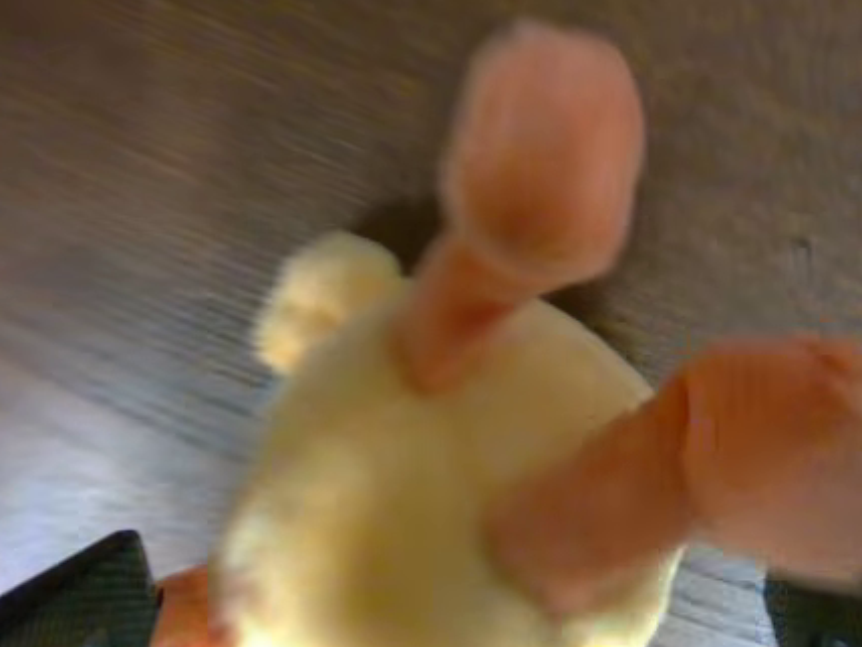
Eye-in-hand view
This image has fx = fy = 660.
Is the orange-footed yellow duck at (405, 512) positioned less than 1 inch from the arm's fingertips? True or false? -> true
